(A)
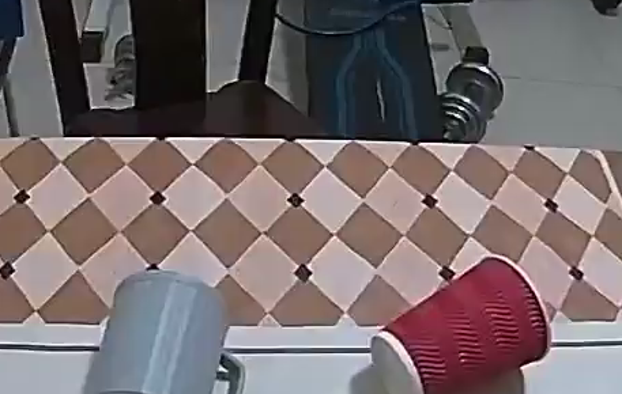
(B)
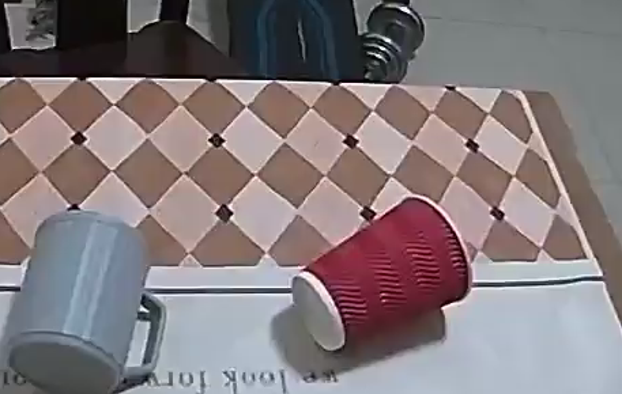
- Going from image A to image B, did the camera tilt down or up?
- Down
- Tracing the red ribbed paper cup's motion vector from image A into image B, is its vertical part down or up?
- Up
